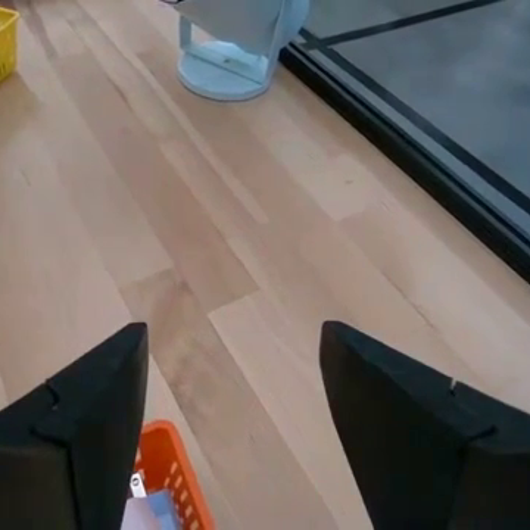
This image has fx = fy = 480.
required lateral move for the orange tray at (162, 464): left
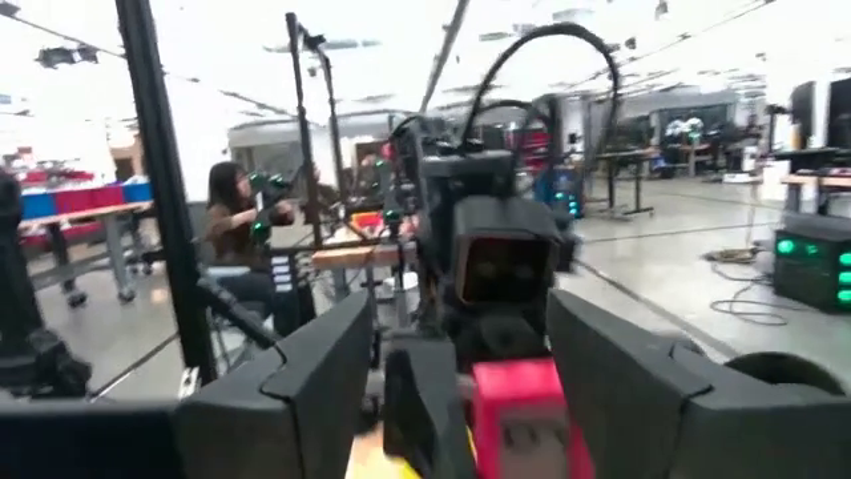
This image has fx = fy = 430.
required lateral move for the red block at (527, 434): right
